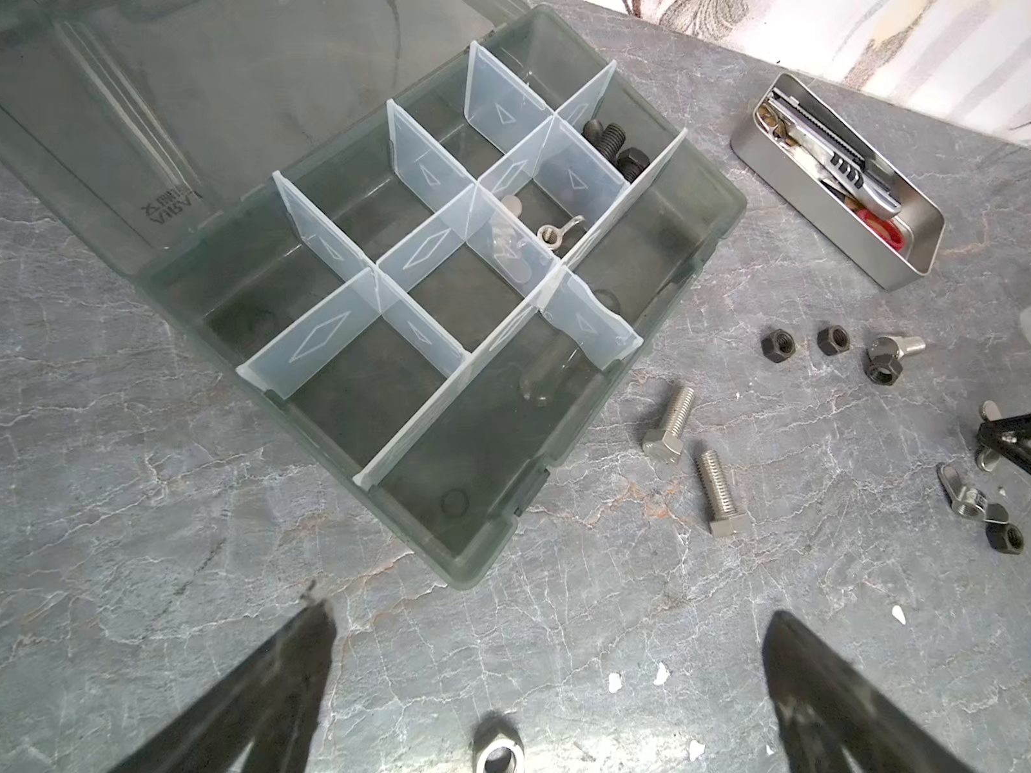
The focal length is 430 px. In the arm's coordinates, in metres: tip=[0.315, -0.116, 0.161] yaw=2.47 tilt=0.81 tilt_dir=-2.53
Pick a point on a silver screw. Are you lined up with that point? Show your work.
Silver screw: at (664, 438)
Spot straight below the gripper: (474, 579)
Offset right in the picture ≈ 0.116 m
Offset up in the picture ≈ 0.068 m
Picture right, in the arm's axes = (cos(yaw), sin(yaw)) = (cos(2.47), sin(2.47)) = (-0.783, 0.622)
Picture up, in the arm's axes = (-sin(yaw), cos(yaw)) = (-0.622, -0.783)
Move = offset right × picture right + offset up × picture up = 0.116 × (-0.783, 0.622) + 0.068 × (-0.622, -0.783) = (-0.133, 0.019) m
Target = tip + move = (0.315, -0.116) + (-0.133, 0.019) = (0.182, -0.097) m
Length of the move = √((-0.133)² + 0.019²) = 0.134 m
Lined up (within 0.02 m)? 0.134 ≥ 0.02, so no
